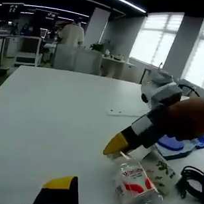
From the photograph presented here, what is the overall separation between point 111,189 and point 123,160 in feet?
0.201

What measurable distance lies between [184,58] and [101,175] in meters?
3.221

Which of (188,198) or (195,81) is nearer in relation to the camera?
(188,198)

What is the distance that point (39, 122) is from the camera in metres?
0.359

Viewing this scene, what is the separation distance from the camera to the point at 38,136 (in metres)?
0.306

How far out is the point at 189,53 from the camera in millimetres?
2522

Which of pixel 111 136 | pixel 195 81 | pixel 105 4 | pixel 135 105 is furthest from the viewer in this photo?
pixel 105 4

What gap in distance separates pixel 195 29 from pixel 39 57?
11.036ft

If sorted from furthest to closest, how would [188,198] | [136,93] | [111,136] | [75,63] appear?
[75,63], [136,93], [111,136], [188,198]

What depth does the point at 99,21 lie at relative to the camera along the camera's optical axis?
534.5 centimetres

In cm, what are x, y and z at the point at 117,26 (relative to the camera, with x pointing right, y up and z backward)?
(50.6, 354.3, -583.7)

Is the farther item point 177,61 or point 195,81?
point 177,61

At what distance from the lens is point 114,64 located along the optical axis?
12.810 feet

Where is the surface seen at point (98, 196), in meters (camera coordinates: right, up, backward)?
(-0.016, -0.158, -0.201)

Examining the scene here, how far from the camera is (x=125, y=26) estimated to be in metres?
5.232

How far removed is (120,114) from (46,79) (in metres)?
0.447

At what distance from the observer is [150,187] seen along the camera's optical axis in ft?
0.556

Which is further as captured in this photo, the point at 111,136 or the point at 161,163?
the point at 111,136

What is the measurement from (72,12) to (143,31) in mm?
3290

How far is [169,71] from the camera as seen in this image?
3016 millimetres

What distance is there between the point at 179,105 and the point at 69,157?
0.242 m

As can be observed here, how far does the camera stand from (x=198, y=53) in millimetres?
2354

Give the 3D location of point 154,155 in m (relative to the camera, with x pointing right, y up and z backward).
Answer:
(0.099, -0.105, -0.241)
